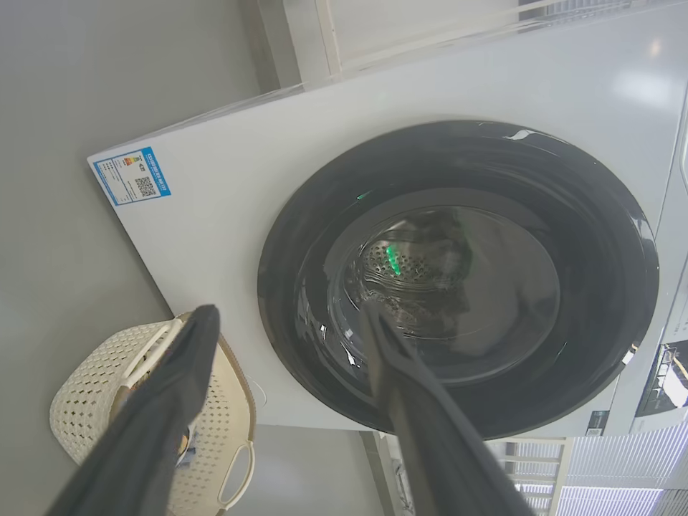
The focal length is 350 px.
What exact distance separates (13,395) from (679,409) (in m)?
0.851

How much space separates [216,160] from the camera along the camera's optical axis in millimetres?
409

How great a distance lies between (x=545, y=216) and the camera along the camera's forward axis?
15.87 inches

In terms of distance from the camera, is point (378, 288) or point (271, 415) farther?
point (271, 415)

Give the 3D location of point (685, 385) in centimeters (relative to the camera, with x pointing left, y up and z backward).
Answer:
(-45.2, -16.9, -50.8)

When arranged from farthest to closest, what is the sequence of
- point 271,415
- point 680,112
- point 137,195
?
1. point 271,415
2. point 137,195
3. point 680,112

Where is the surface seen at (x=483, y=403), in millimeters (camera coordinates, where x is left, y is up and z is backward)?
(-195, -206, -531)

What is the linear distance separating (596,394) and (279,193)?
470 millimetres

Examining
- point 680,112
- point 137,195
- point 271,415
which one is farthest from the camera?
point 271,415

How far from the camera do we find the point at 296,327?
1.634 feet

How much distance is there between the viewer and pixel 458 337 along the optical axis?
1.830ft

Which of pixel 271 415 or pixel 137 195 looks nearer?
pixel 137 195

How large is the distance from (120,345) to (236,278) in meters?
0.174

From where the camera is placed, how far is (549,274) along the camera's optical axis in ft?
1.478

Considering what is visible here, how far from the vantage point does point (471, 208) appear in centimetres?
43.0

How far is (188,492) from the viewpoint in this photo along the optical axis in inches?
19.68

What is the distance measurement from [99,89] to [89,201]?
18.1 centimetres

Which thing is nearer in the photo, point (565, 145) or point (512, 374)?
point (565, 145)

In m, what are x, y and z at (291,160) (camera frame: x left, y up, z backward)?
(0.060, 0.111, -0.400)

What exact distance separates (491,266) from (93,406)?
502 mm

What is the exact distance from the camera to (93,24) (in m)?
0.477

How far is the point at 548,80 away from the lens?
334 millimetres

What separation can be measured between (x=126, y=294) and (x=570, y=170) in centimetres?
58.0
